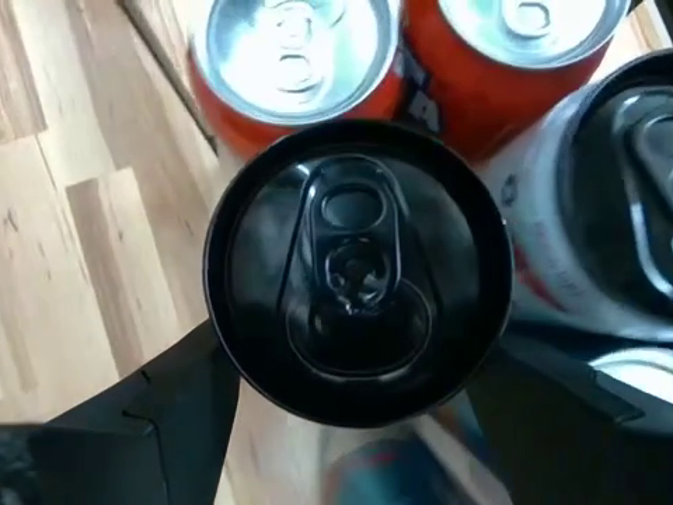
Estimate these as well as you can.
far object pixel 669,410 vs pixel 86,369:
pixel 86,369
pixel 132,133 z-depth (meters):
0.279
camera distance pixel 255,483 minus pixel 529,34 (meters):
0.146
Euclidean pixel 669,410–pixel 132,133 (meters):
0.293
pixel 529,34 to pixel 23,295 dist (meters):
0.295
distance camera to pixel 9,359 (meters):
0.263
